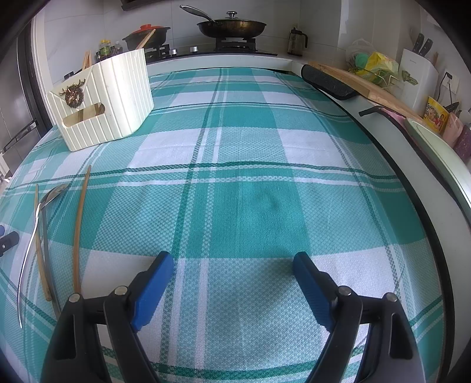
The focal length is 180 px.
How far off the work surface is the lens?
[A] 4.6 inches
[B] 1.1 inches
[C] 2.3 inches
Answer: A
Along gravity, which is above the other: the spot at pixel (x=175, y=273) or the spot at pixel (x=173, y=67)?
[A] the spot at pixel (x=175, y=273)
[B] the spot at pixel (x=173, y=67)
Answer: B
